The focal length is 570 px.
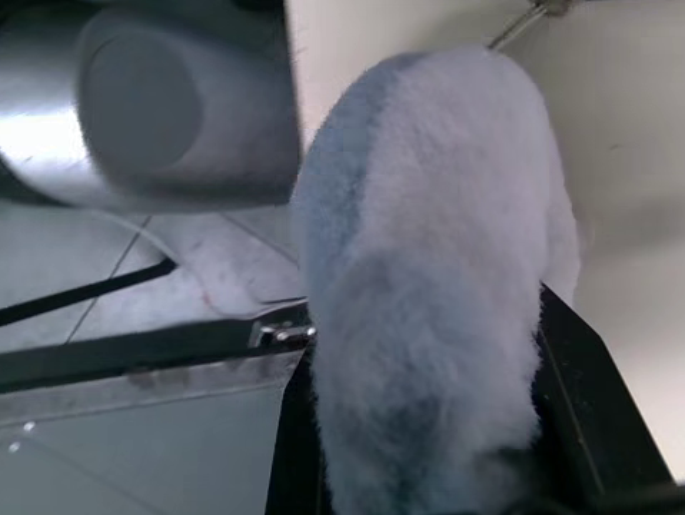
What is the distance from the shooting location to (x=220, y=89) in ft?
0.853

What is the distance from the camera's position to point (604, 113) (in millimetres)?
131

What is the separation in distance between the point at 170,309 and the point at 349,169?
86.6cm

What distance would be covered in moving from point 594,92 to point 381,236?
94 mm

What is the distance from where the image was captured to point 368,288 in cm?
6.1

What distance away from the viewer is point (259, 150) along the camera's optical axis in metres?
0.290

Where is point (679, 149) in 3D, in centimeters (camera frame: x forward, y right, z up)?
(13.6, 8.4, 2.7)

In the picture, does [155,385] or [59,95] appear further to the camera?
[155,385]

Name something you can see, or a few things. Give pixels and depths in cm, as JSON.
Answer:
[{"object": "small fuzzy grey pouch", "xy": [424, 258], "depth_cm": 6.2}, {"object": "thin metal link", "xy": [538, 15], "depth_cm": 12.5}]

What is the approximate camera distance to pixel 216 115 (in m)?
0.260

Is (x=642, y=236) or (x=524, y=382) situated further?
(x=642, y=236)

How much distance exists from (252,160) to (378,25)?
0.174 m

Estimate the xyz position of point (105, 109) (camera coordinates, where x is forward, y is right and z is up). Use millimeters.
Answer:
(231, -97, 61)

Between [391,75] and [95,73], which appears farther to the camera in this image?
[95,73]

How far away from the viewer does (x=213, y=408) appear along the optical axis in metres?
0.892

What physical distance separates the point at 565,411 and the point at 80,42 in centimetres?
22.8

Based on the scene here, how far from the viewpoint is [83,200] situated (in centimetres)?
26.0

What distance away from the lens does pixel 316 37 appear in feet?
0.410
